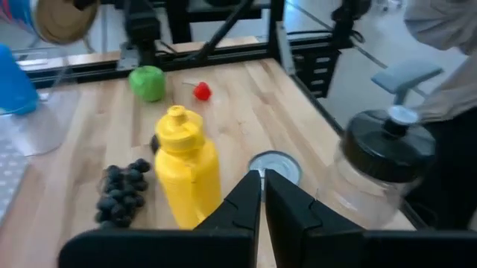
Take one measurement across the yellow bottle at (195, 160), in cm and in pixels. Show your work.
Actual span ≈ 7.1 cm
Endpoints: (157, 177), (217, 152)
Span in pixels = √((217 − 157)² + (177 − 152)²) = 65 px
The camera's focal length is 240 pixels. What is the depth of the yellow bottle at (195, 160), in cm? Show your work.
Distance = focal length × actual span ÷ span in pixels = 240 × 7.1 ÷ 65 = 26.2 cm
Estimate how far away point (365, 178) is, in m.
0.195
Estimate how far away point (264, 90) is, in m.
0.609
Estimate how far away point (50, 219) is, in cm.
35.5
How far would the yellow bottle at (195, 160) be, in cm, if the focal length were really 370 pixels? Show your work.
Distance = focal length × actual span ÷ span in pixels = 370 × 7.1 ÷ 65 = 40.4 cm
